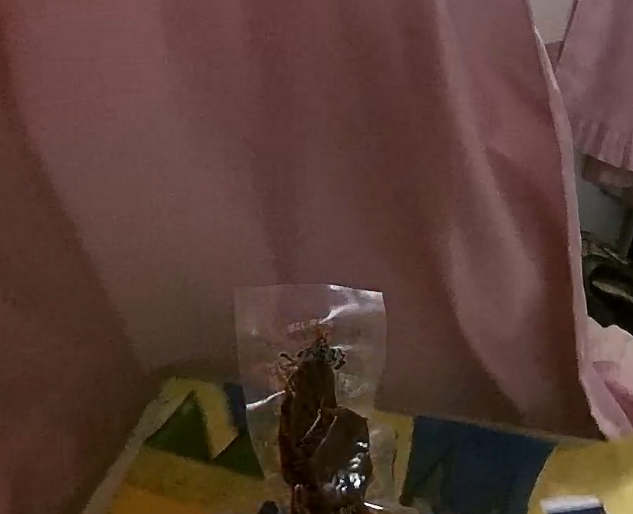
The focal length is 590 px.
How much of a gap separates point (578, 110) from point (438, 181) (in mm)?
391

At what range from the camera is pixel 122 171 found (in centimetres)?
29.7

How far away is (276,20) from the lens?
0.32m

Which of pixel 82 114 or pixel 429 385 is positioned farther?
pixel 429 385

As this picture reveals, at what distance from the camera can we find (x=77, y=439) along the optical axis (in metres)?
0.35

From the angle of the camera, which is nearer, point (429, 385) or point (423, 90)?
point (423, 90)

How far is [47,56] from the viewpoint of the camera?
0.25 m

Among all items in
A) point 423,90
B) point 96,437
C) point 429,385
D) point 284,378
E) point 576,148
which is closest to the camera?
point 284,378

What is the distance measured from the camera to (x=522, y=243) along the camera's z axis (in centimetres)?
33.7

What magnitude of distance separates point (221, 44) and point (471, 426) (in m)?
0.28

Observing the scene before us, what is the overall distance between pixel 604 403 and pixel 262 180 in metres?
0.28

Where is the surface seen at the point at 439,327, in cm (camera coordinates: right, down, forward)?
(8.1, 4.5, 37.9)

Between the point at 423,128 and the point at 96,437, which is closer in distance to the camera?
the point at 423,128

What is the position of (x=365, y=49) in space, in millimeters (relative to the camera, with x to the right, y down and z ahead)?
(26, -119, 319)

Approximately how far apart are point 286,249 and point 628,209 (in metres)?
0.58

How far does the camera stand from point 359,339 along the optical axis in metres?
0.19

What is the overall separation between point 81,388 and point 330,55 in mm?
263

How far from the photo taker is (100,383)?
36.8cm

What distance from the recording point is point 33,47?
0.24 m

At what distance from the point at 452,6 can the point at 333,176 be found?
5.09 inches

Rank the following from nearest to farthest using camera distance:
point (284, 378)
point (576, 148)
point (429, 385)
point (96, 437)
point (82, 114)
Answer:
1. point (284, 378)
2. point (82, 114)
3. point (96, 437)
4. point (429, 385)
5. point (576, 148)

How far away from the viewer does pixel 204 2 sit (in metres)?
0.29

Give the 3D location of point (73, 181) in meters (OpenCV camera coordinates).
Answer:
(-0.123, -0.043, 0.280)
